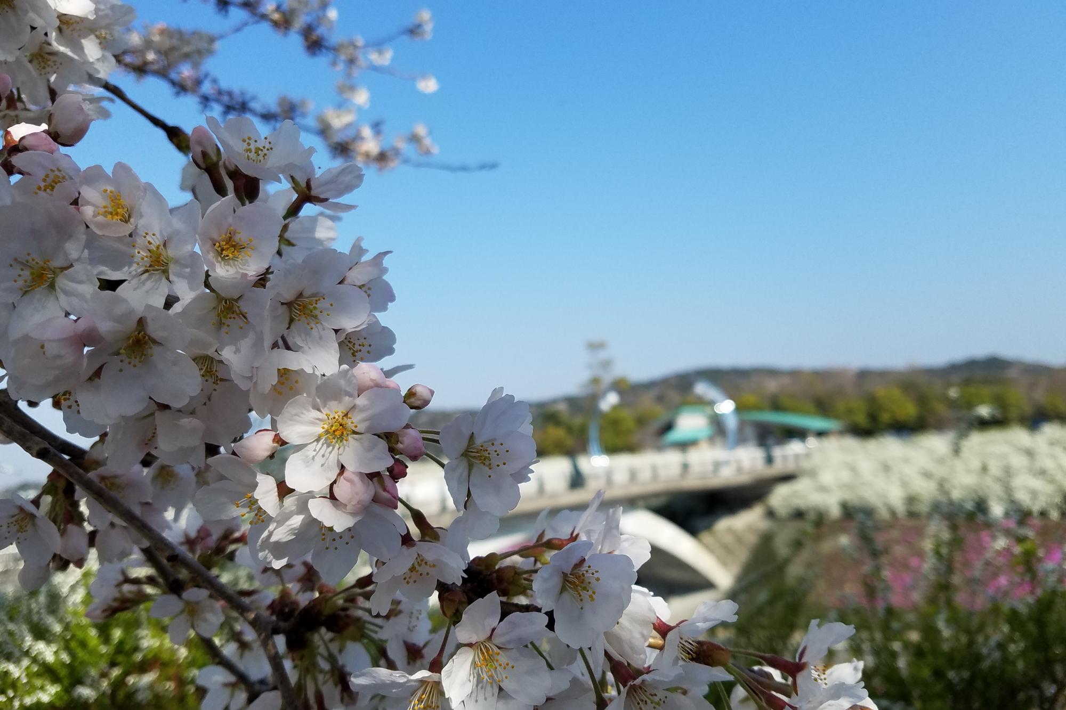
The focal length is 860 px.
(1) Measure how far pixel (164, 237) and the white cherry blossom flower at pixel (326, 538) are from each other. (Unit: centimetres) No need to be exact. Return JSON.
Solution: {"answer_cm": 9}
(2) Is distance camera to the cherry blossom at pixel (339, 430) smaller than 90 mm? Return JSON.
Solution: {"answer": false}
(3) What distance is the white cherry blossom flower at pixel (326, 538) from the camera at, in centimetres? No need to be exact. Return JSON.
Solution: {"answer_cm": 22}
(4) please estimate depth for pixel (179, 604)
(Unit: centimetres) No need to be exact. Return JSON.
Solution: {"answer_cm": 26}
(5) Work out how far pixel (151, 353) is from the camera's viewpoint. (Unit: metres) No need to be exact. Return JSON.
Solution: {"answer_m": 0.21}
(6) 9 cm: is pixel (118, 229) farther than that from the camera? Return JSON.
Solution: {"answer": true}
